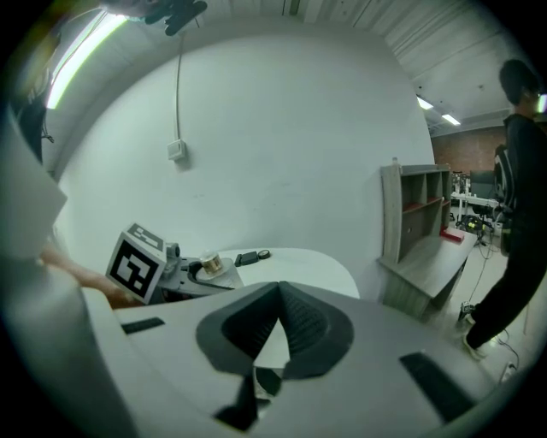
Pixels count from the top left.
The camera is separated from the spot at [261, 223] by 0.67 m.
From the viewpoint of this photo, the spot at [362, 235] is 0.73 m away.
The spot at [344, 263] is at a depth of 0.76 m.
